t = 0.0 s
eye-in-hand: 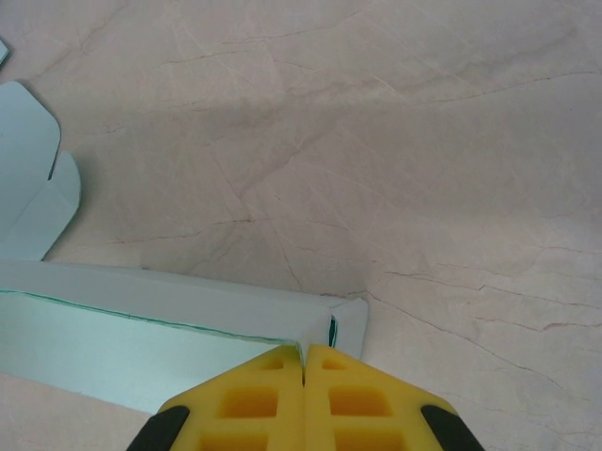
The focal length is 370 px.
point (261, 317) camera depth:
4.5 inches
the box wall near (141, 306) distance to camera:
4.8 inches
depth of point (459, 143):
7.9 inches
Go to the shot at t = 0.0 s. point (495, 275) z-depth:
7.6 inches
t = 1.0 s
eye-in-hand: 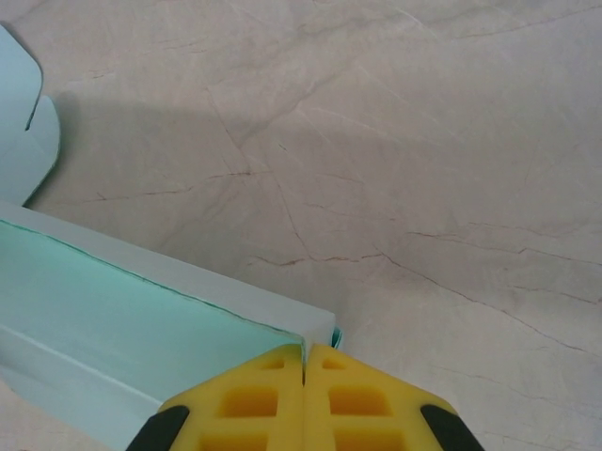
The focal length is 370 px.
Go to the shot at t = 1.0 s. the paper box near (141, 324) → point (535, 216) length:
6.5 inches
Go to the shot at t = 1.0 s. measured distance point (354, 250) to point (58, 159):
7.8 inches
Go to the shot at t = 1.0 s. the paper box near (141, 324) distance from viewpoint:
4.6 inches
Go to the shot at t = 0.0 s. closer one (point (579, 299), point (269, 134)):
point (579, 299)
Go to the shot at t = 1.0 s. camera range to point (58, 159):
9.4 inches
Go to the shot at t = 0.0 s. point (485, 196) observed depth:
7.7 inches
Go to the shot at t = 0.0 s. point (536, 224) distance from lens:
7.4 inches
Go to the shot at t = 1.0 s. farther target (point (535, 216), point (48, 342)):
point (535, 216)
